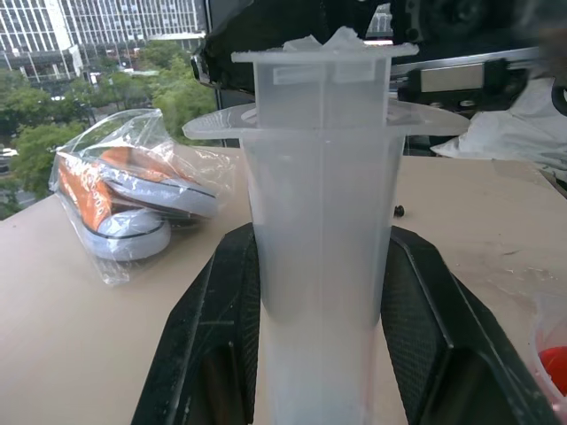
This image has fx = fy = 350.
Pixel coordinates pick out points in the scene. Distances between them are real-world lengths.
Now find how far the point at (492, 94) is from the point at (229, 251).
About 8.0 cm.
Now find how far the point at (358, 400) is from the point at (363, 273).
About 4.0 cm.
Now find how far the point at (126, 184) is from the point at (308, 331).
About 29.8 cm.
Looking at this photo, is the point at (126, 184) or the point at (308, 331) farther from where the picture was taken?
The point at (126, 184).
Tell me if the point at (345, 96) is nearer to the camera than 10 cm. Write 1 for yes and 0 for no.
1
